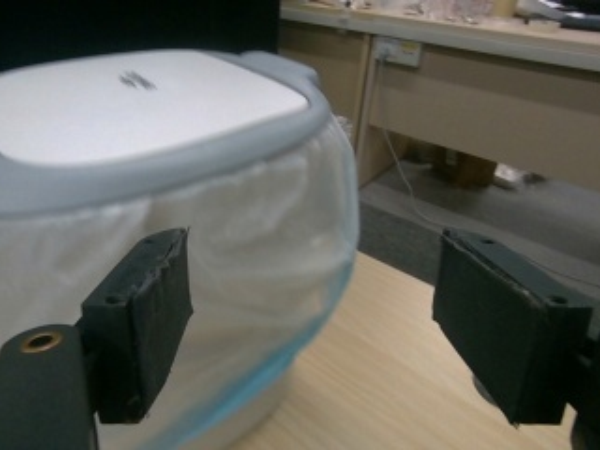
Prompt: Which object has the greater depth, the bin seen at x=122, y=188 or pixel x=529, y=19? Reply in plain English.
Response: Of the bin seen at x=122, y=188 and pixel x=529, y=19, the one sitting further away is pixel x=529, y=19.

Prompt: Say the depth of the white bag seen at x=254, y=254. Use m. Reply in plain English.
Response: Seen from the camera, the white bag seen at x=254, y=254 lies at a depth of 0.197 m.

